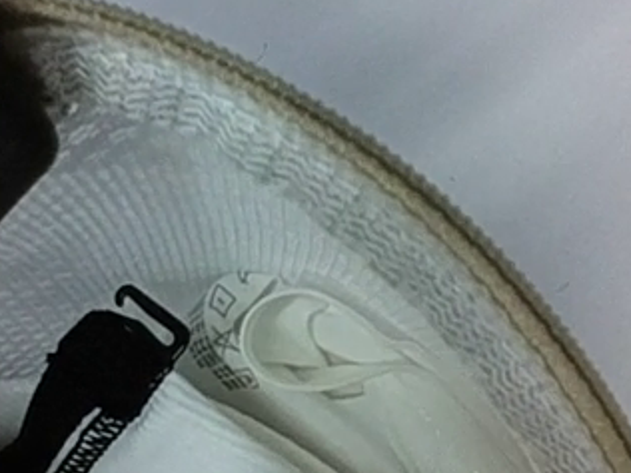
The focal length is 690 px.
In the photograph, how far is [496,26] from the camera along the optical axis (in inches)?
11.43

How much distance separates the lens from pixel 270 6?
0.982 ft

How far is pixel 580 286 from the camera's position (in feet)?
0.761

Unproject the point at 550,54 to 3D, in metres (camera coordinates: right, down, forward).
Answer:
(0.102, -0.080, 0.282)

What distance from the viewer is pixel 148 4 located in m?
0.305

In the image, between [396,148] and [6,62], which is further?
[396,148]

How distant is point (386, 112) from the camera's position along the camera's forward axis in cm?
26.9

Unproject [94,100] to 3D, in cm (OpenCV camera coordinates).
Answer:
(-2.0, -1.3, 6.1)

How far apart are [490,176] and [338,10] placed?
0.105 metres

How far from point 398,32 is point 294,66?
0.049 meters

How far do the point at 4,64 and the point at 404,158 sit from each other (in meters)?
0.217

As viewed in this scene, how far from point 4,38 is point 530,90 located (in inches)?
9.91

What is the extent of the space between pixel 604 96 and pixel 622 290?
0.089 metres

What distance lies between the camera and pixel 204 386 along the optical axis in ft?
0.439

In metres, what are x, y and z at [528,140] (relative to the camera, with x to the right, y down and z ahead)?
(0.084, -0.038, 0.261)

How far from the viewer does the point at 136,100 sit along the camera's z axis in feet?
0.201

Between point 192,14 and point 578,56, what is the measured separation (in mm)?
174

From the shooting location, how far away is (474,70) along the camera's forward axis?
10.95 inches

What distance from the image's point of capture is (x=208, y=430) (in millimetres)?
130
